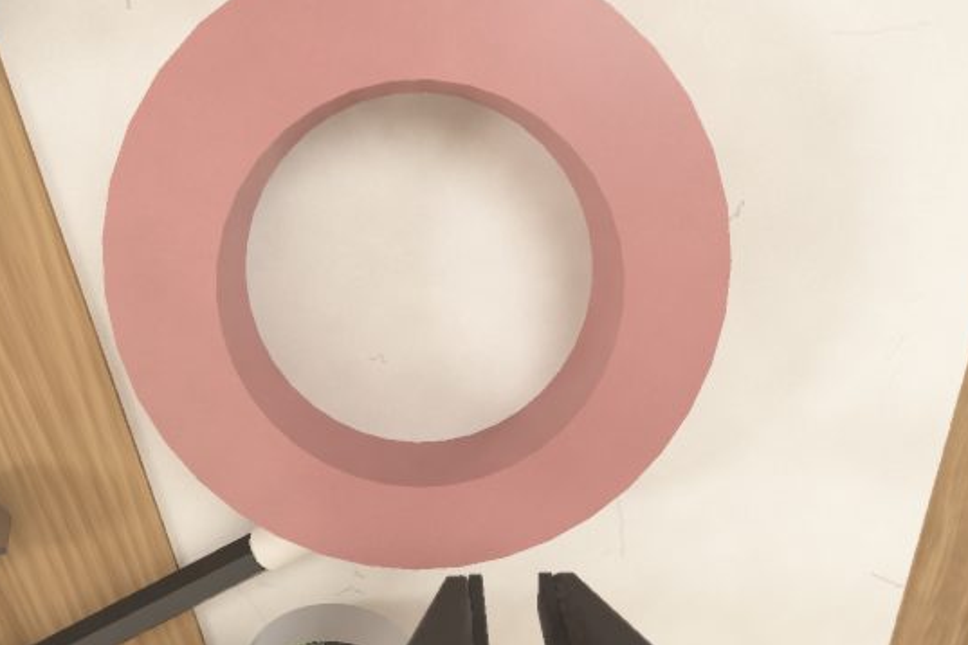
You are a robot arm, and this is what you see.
hmm, the roll of tape at <219, 182>... left of my hand or right? Tell me briefly.
Left, I think.
Which side of the fingers is the pencil at <87, 640> on, and how far over? Report lengths in metres. Answer in a sentence.
It's 0.099 m to the left.
Are the jaws nearer the surface at <337, 386> or the surface at <417, 20>? Tell me briefly.
Should be the surface at <337, 386>.
What three-part shift, in the hand's frame, reaches the surface at <285, 238>? Report lengths in metres. Answer in a sentence.
It's 0.045 m to the left, 0.056 m up and 0.047 m forward.
Project the fingertip-to-roll of tape at <219, 182> vector onto the approach axis: how long is it? Report lengths in metres. Tell me briefly.
The roll of tape at <219, 182>: 0.023 m.
Find how much the roll of tape at <219, 182> is above or below the end effector axis, per the wrist camera. Report lengths in metres. Answer in a sentence.
Shift 0.068 m up to line up.
